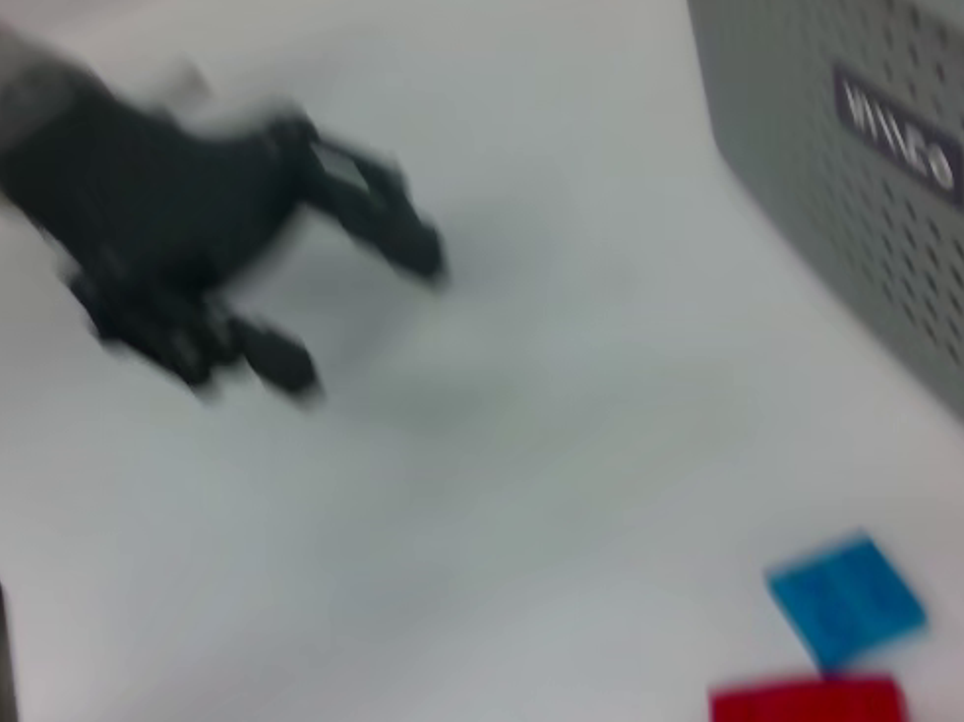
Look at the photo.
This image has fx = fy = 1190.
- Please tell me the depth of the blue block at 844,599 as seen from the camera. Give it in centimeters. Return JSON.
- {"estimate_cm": 33.3}
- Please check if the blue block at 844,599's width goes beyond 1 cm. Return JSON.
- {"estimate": true}
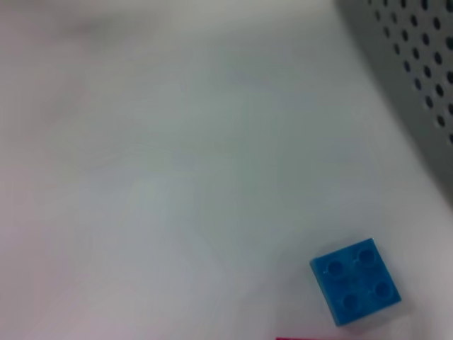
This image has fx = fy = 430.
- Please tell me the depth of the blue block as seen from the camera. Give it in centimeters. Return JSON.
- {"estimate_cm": 20.3}
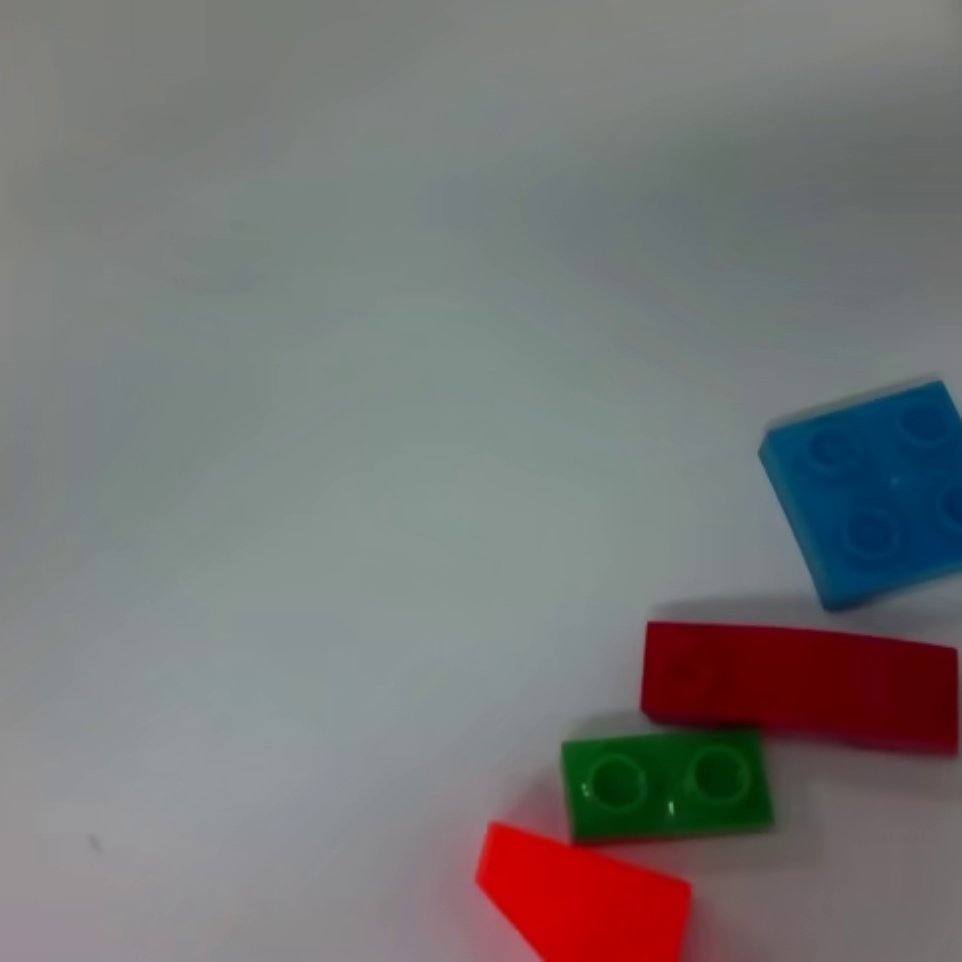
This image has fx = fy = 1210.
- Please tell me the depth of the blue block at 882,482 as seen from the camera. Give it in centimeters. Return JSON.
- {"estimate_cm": 20.9}
